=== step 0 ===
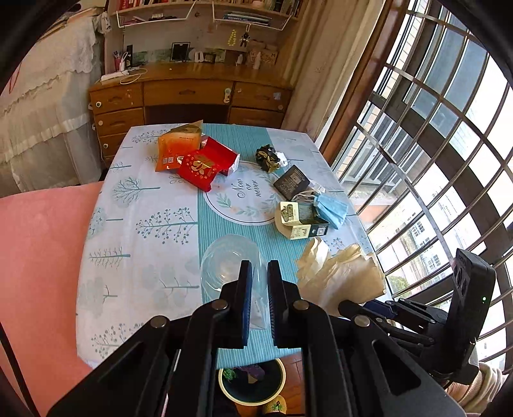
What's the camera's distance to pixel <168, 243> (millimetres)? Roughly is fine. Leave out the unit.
336
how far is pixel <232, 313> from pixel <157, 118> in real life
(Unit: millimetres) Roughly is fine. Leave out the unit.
1173
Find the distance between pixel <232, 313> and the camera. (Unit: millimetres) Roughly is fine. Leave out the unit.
75
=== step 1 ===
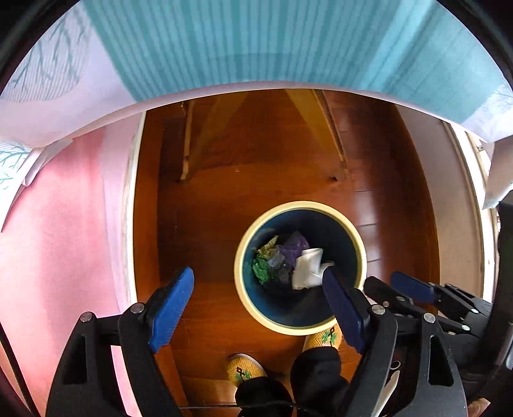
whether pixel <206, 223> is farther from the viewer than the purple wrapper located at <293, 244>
yes
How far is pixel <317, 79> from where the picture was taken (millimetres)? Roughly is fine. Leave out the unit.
76
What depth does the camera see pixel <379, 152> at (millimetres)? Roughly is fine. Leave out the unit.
636
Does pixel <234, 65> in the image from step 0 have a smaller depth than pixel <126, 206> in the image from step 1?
no
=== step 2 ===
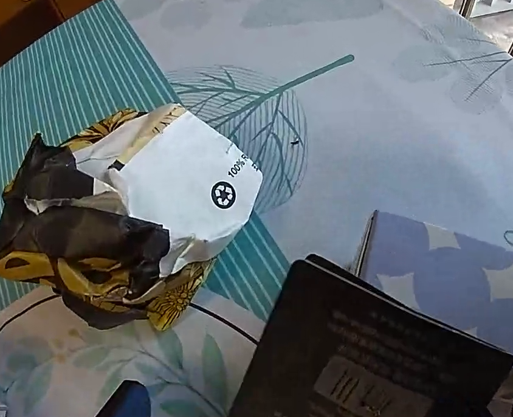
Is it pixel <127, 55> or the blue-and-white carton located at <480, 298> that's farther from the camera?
pixel <127, 55>
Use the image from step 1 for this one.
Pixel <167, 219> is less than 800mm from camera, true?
yes
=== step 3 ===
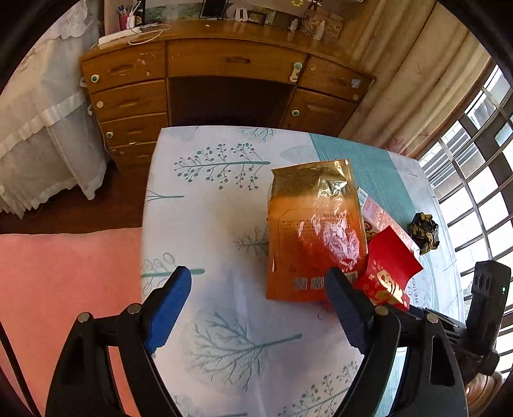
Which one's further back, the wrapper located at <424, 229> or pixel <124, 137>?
pixel <124, 137>
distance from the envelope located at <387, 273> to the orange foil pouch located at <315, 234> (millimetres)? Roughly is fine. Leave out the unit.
97
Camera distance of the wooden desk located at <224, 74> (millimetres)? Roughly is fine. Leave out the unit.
557
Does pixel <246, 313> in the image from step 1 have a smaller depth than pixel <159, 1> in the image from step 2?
no
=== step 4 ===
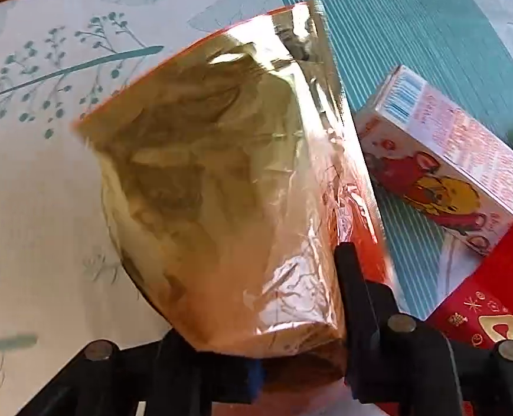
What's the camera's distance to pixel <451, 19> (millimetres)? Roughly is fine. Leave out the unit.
259
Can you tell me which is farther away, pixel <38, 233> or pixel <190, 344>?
pixel <38, 233>
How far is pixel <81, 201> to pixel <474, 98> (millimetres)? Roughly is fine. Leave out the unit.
272
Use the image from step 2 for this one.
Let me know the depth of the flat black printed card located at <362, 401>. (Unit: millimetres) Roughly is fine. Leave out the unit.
74
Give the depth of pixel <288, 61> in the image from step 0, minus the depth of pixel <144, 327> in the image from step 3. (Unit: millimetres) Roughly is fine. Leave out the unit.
920
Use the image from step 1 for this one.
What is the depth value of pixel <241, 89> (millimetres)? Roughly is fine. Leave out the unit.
85
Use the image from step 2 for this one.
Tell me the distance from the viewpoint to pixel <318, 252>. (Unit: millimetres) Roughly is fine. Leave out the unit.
131
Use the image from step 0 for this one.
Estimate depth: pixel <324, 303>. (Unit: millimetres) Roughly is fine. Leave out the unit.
170
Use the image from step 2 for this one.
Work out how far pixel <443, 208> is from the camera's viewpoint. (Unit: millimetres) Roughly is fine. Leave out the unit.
133
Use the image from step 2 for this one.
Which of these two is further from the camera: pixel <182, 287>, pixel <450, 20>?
pixel <450, 20>
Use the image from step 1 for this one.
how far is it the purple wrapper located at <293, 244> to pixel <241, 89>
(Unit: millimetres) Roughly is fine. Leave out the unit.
440
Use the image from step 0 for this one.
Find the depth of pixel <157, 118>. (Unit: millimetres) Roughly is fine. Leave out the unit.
920
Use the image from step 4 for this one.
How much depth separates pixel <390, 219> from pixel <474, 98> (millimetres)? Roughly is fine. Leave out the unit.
45
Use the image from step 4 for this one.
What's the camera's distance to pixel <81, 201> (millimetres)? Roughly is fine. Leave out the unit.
159
